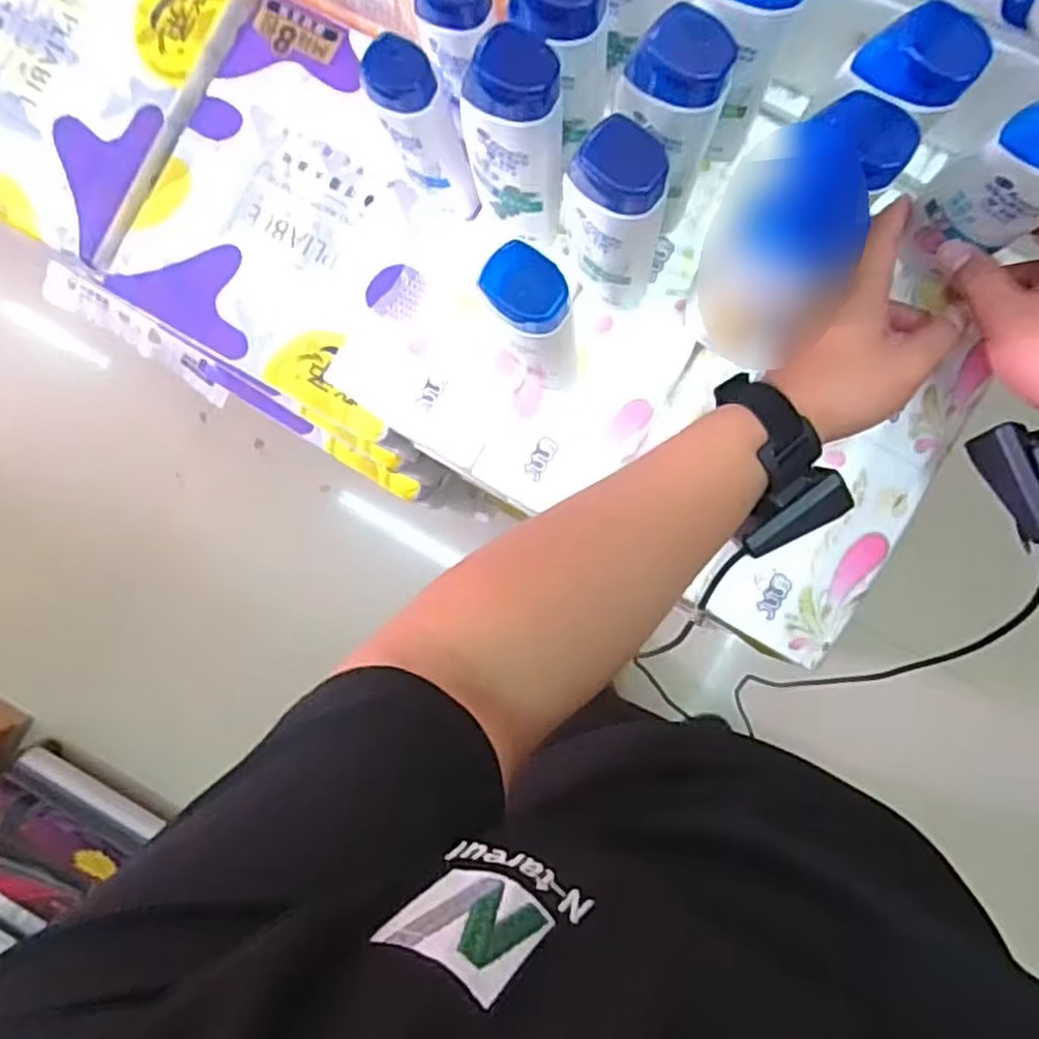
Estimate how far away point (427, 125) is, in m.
0.48
